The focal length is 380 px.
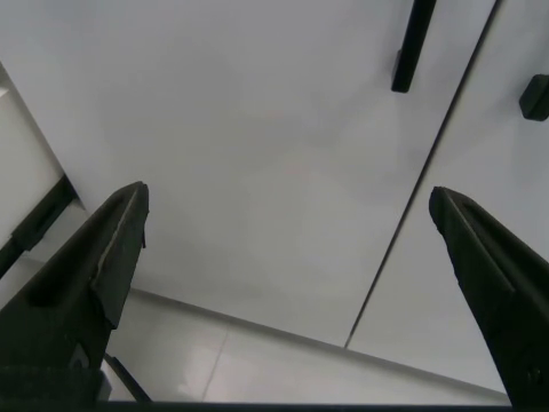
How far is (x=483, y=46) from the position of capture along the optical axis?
0.23 meters

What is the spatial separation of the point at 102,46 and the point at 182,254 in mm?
316

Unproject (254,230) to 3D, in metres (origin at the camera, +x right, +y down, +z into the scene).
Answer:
(-0.024, 0.029, 0.448)

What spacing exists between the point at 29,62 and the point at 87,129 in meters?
0.08

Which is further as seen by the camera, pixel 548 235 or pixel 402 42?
pixel 548 235

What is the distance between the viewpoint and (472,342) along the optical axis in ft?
1.54

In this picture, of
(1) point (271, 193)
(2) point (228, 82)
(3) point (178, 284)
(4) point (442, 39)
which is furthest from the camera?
(3) point (178, 284)

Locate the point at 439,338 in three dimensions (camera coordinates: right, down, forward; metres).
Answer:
(0.209, 0.167, 0.480)

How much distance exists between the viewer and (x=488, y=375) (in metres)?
0.53

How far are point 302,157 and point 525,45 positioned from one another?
177 mm

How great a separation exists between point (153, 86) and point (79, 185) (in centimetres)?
22.8

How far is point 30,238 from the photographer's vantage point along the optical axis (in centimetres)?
44.9

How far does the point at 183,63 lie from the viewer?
0.29m

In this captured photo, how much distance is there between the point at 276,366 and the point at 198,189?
410 mm

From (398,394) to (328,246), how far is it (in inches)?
14.83

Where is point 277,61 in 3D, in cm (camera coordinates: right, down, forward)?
(0.2, -10.6, 27.4)

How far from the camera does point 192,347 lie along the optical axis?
698 millimetres

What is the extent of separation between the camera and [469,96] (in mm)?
251

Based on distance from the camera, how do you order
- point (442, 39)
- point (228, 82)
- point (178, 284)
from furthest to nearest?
point (178, 284) > point (228, 82) > point (442, 39)

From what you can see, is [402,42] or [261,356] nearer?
[402,42]

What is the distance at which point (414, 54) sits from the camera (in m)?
0.22

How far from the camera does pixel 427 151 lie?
29.2cm

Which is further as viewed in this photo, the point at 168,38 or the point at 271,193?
the point at 271,193
